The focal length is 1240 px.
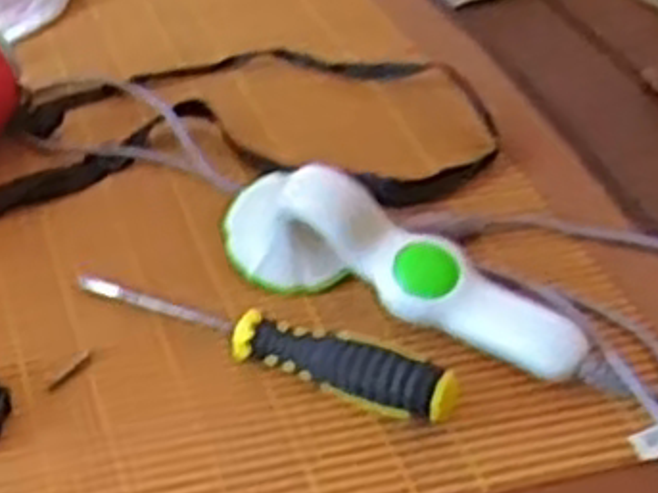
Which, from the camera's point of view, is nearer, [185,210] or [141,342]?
[141,342]

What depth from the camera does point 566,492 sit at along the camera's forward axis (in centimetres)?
55.2

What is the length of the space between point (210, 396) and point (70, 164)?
22.0cm

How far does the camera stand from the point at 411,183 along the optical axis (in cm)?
73.9

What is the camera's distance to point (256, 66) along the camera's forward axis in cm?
82.0

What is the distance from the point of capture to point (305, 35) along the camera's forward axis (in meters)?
0.877

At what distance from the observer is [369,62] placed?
32.99 inches

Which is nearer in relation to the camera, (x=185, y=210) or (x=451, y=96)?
(x=185, y=210)

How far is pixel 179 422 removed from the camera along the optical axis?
22.53 inches

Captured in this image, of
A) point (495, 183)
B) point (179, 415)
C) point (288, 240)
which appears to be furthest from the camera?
point (495, 183)

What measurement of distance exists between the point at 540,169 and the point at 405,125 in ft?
0.276

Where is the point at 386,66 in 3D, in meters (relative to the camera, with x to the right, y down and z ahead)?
(0.036, -0.119, 0.829)

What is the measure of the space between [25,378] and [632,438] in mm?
281

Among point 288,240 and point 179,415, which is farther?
point 288,240

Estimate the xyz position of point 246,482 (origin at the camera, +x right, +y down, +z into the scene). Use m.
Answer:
(-0.037, 0.104, 0.549)

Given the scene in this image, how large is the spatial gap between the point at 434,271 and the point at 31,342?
0.666 feet

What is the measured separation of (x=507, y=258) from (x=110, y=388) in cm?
24.3

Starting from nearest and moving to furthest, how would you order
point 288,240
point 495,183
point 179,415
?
1. point 179,415
2. point 288,240
3. point 495,183

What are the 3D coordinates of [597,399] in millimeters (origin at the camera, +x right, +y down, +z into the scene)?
(121, 70, 596)

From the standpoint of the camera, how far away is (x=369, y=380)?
579mm

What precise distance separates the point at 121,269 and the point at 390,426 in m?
0.178

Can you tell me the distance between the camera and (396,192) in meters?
0.741

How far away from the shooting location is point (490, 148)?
0.762 m
